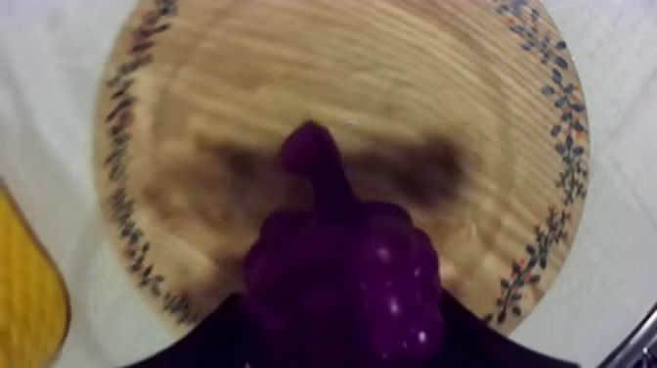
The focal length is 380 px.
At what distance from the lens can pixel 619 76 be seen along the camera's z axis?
0.18m

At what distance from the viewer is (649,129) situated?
185 millimetres

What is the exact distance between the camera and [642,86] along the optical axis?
180 mm

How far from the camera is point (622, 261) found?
0.21 metres

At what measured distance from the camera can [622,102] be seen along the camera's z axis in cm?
18.6

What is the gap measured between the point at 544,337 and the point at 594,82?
0.18 metres

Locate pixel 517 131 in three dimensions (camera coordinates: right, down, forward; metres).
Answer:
(0.111, -0.033, 0.200)

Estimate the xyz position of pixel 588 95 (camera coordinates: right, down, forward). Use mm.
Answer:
(163, -58, 191)

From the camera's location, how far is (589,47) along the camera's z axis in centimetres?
18.4

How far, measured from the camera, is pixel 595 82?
0.617 feet

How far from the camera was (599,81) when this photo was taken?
18.7 cm

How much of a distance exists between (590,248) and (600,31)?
0.14m

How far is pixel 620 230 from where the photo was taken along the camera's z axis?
8.05 inches

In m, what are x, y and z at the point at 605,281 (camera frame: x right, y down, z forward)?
(0.199, 0.068, 0.212)
